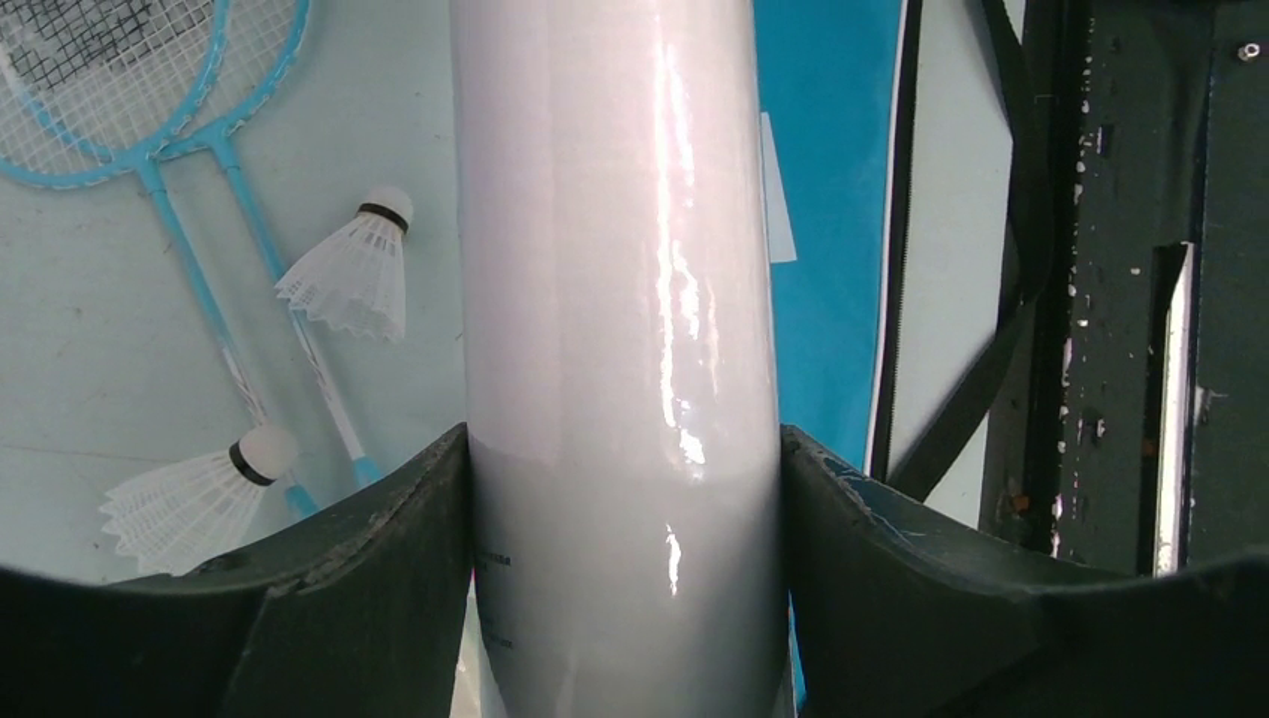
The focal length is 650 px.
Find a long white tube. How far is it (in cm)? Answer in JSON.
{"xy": [623, 425], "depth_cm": 11.0}
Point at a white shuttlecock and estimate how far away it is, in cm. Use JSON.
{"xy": [183, 509], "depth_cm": 29.5}
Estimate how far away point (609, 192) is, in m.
0.111
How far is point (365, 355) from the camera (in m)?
0.350
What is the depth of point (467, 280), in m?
0.124
